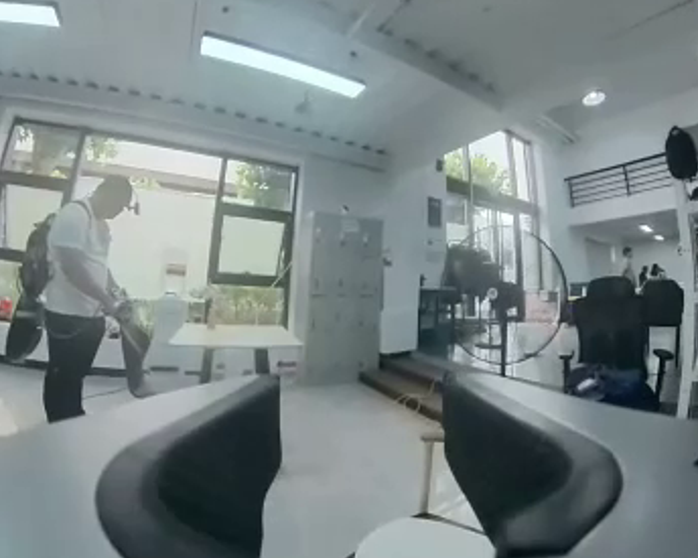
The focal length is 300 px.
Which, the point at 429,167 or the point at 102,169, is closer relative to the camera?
the point at 102,169

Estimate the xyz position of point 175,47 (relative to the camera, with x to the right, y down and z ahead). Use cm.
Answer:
(-156.3, -193.8, 202.4)

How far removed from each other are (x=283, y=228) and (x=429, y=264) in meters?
2.38

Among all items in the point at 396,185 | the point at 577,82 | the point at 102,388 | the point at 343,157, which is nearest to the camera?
the point at 577,82

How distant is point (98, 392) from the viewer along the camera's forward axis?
2387 millimetres

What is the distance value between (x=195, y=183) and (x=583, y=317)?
4.18 metres

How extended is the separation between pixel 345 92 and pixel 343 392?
114.60 inches

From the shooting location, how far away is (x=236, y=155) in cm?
367.4

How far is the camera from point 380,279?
3.83 metres

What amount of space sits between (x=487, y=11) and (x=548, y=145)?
204.58 inches

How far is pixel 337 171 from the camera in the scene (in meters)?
4.11

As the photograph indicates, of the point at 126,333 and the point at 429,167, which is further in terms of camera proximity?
the point at 429,167

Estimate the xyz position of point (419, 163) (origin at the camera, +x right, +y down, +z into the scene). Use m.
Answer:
(0.938, -1.538, 3.848)

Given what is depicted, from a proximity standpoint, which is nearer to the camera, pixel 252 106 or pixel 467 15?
pixel 467 15

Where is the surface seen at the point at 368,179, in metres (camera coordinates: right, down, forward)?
(0.276, -1.451, 4.326)

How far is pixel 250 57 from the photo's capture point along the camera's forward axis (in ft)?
5.71

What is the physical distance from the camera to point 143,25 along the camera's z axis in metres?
1.71

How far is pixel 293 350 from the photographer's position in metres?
3.45

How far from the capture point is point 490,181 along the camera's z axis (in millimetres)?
5326

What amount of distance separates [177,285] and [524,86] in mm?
3990

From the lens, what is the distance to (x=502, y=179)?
543.6 centimetres

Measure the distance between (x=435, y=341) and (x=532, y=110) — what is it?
335.4 centimetres

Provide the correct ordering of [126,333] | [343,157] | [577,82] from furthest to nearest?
[343,157] → [577,82] → [126,333]
